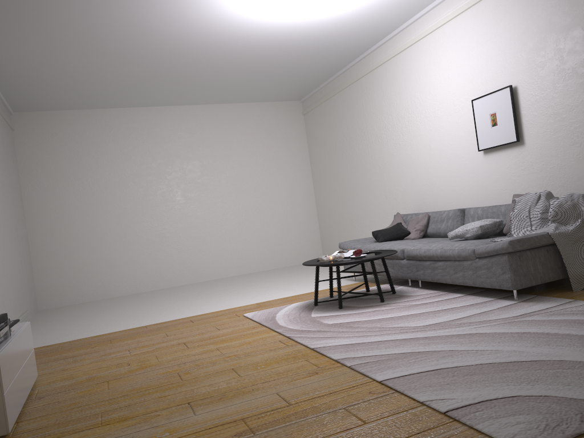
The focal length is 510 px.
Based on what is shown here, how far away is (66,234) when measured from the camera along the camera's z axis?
27.3ft

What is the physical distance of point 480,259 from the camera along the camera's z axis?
4.20 m

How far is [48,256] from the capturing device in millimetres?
8220

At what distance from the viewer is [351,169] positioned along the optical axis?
851 centimetres

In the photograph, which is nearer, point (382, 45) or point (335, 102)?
point (382, 45)

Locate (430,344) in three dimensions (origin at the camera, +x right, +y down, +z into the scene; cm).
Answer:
(72, 76, 309)

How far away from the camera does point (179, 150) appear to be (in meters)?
9.10

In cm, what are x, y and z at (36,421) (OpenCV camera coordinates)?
(-148, 108, 271)

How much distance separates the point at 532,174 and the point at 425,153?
5.78 ft

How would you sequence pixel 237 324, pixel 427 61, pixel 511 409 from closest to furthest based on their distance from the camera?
pixel 511 409
pixel 237 324
pixel 427 61

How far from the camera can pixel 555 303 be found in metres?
3.71

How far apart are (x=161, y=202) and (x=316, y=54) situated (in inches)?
150

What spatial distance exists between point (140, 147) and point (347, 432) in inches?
306

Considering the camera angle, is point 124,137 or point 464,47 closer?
point 464,47

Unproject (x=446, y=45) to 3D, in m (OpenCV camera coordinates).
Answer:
(1.58, -2.05, 5.95)

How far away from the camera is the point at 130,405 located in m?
2.77

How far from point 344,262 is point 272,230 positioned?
17.3 ft

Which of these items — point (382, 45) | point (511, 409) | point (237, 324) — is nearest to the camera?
point (511, 409)

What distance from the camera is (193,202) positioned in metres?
9.15

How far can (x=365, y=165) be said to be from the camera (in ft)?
26.5

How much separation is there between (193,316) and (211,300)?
1078mm

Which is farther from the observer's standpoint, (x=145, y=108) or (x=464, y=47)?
(x=145, y=108)

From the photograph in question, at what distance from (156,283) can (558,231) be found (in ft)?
22.2
